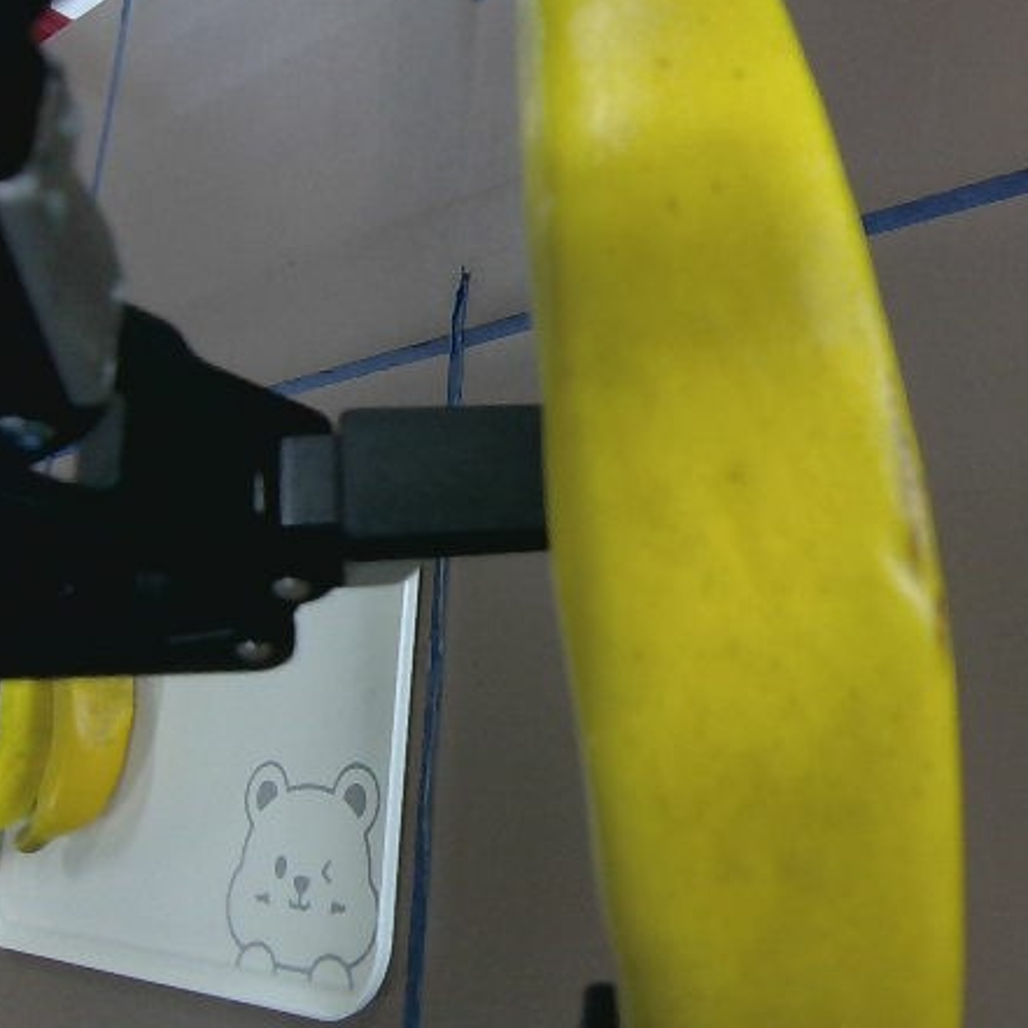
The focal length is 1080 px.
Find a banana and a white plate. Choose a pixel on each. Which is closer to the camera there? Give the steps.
Banana: pixel (751, 590), depth ≈ 11.4 cm
White plate: pixel (231, 877), depth ≈ 55.1 cm
Comparison: 11.4 < 55.1
Closer: banana
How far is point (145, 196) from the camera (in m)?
0.78
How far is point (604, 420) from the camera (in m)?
0.12
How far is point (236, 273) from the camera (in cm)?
68.5
